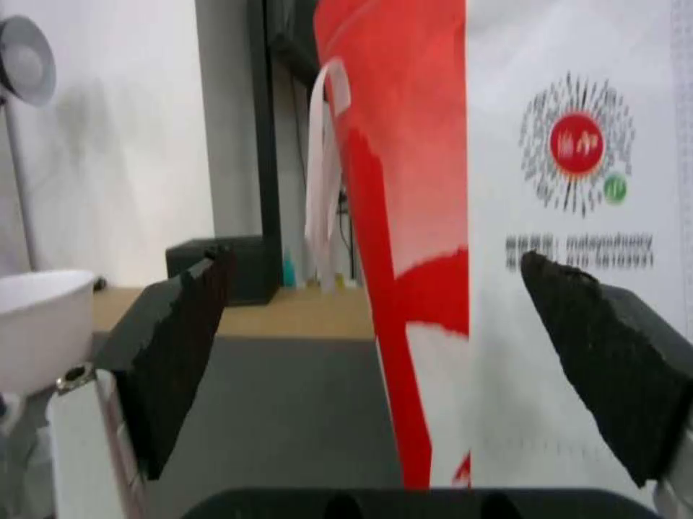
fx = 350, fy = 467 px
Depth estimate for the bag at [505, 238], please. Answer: 0.171m
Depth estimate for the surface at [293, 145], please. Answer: 1.361m
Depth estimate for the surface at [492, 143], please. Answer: 0.169m
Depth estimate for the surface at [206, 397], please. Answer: 0.446m
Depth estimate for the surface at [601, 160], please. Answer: 0.160m
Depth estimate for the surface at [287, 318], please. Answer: 0.655m
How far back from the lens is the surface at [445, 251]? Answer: 0.180m
